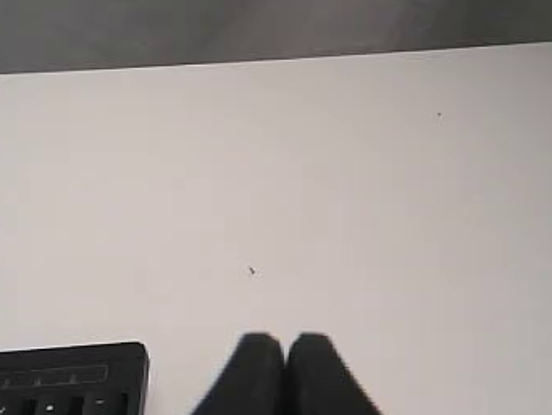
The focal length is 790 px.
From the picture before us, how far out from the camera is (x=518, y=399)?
359 millimetres

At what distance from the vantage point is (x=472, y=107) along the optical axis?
59.9 centimetres

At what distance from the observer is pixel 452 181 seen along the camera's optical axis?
0.512m

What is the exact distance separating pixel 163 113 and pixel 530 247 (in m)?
0.294

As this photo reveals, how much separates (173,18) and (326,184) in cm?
45.7

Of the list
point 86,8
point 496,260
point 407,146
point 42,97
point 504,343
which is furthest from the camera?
point 86,8

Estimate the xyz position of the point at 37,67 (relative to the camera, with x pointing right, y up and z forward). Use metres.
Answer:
(-0.272, 0.161, 0.914)

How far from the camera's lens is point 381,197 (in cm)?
49.9

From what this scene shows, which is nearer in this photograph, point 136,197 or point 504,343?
point 504,343

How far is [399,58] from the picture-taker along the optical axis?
0.679 metres

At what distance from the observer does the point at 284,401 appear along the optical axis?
9.7cm

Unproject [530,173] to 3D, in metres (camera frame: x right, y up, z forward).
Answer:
(0.164, 0.022, 0.516)

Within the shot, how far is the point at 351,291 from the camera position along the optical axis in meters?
0.425

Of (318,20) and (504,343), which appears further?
(318,20)

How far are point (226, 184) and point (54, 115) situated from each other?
17.6 cm

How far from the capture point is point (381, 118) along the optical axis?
1.936ft

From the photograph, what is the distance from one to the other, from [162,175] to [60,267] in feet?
0.357

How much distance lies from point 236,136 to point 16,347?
23.6cm

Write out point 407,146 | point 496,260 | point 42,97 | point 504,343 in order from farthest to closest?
1. point 42,97
2. point 407,146
3. point 496,260
4. point 504,343

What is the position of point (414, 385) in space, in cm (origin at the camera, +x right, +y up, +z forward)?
(6.4, -8.2, 36.8)

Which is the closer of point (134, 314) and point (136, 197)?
point (134, 314)

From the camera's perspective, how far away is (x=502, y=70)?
2.139ft

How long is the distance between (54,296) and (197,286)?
78mm
